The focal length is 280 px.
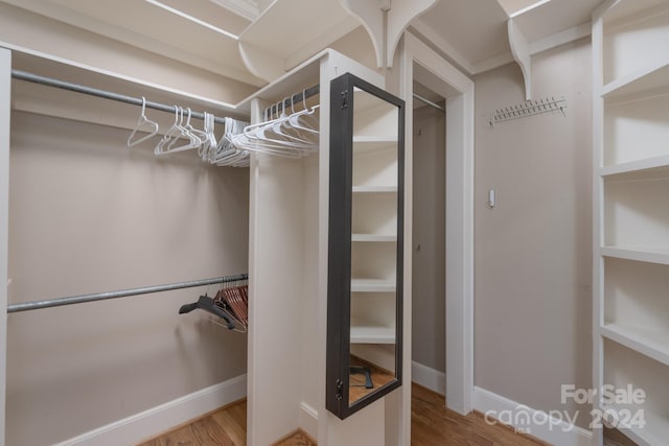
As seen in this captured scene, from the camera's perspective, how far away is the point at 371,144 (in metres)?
1.22

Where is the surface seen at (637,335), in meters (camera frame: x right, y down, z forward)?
(1.32, 0.49, 1.24)

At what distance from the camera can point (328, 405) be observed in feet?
3.56

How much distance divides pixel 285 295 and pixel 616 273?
171 cm

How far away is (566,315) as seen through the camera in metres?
1.66

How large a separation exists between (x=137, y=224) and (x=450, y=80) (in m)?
2.13

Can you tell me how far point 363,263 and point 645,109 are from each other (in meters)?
1.52

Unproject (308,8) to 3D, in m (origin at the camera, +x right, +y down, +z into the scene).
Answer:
(-0.13, -1.07, 1.42)

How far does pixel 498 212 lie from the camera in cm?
194

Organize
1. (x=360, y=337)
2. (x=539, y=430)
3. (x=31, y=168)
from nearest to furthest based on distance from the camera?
(x=360, y=337)
(x=31, y=168)
(x=539, y=430)

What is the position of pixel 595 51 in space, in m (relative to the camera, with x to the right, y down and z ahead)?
(1.30, -0.85, 1.42)

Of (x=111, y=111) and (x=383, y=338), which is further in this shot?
(x=111, y=111)

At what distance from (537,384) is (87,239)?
2.76m

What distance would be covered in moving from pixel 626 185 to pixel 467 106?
102 cm

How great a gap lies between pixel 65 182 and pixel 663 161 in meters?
2.67

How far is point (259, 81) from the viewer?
200 centimetres

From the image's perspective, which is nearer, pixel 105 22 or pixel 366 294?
pixel 366 294

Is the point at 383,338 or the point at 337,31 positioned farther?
the point at 337,31

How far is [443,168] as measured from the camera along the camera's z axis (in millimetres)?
2299

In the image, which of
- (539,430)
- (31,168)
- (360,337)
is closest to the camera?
(360,337)

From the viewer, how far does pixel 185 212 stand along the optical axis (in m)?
1.86

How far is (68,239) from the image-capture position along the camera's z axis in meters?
1.48

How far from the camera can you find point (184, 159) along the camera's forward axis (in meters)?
1.84
